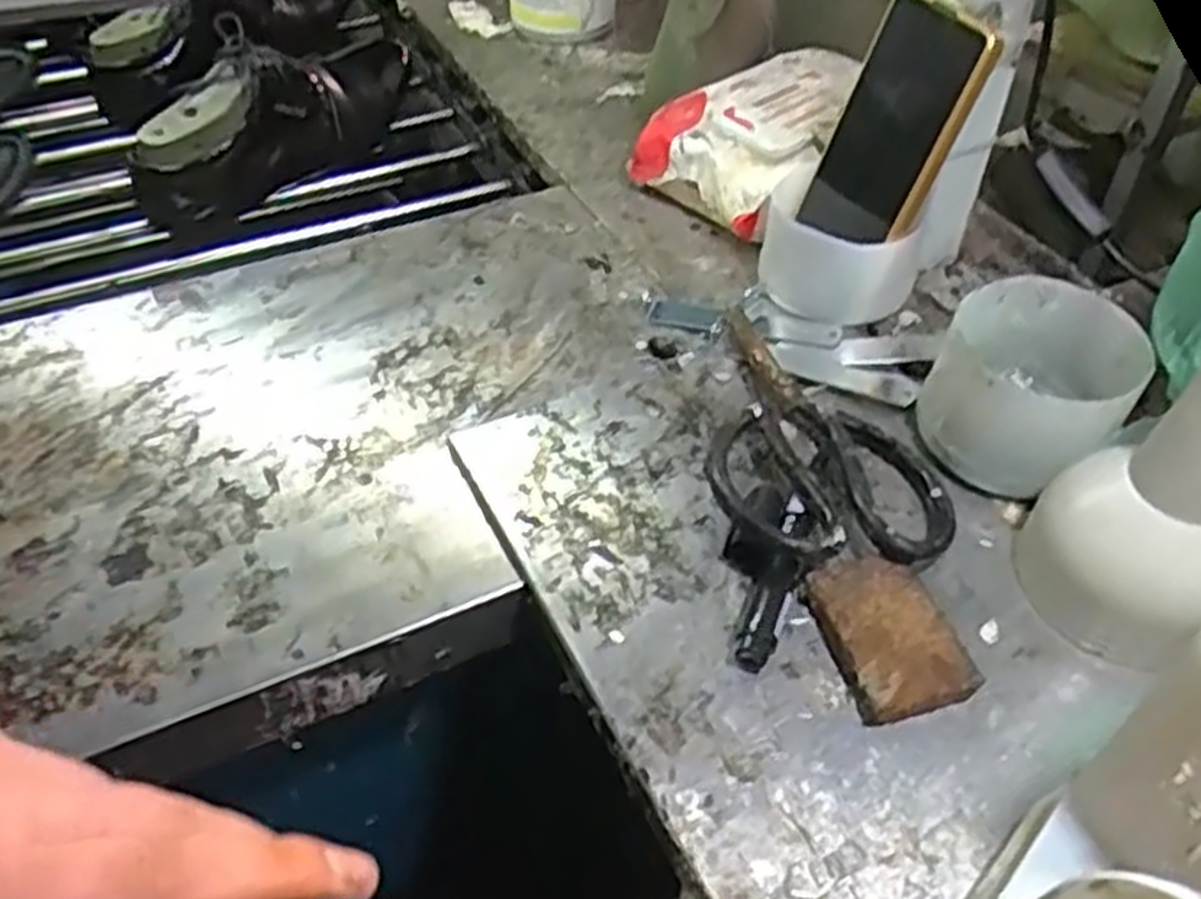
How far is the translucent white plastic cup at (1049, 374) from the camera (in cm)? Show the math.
Edges: (1083, 287), (980, 490)
Physical span ≈ 10.9 cm
Span in the image = √((1083 − 980)² + (490 − 287)²) = 228 px
Focal length ≈ 1010 px
Depth = focal length × physical span ÷ span in the image = 1010 × 10.9 ÷ 228 = 48.3 cm
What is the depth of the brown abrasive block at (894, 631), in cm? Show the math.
Edges: (853, 558), (928, 712)
Physical span ≈ 7.1 cm
Span in the image = √((928 − 853)² + (712 − 558)²) = 171 px
Depth = focal length × physical span ÷ span in the image = 1010 × 7.1 ÷ 171 = 41.9 cm
